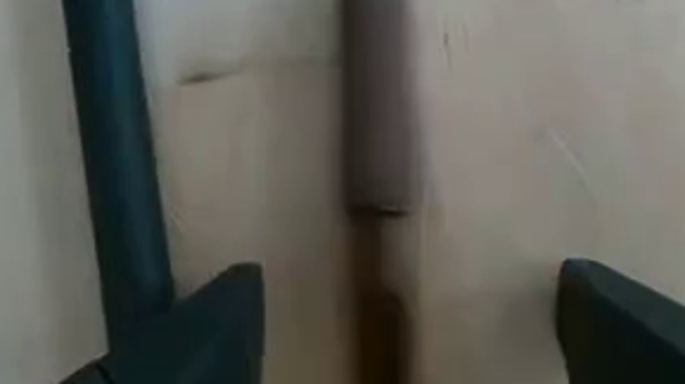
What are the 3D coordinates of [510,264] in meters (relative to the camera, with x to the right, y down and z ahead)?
(0.025, 0.011, 0.115)

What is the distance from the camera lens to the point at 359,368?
117 mm

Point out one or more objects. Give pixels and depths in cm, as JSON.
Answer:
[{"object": "dark pen", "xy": [107, 81], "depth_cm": 11.7}, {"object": "brown pencil", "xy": [378, 105], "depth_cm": 11.6}]

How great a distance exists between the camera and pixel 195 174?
121mm

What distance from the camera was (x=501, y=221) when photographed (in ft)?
0.380

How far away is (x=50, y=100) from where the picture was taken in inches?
4.84

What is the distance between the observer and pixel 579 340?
0.100 m

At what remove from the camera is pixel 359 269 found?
11.8cm

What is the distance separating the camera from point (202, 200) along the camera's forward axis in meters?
0.121

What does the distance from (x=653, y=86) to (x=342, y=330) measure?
0.196ft

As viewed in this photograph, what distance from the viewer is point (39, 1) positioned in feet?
0.408

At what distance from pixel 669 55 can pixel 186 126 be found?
0.246 ft

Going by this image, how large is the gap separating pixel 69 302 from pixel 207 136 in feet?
0.110

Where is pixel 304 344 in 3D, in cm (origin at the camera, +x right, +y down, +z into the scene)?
(-0.6, 2.3, 11.8)

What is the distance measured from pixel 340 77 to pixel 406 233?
0.087 ft
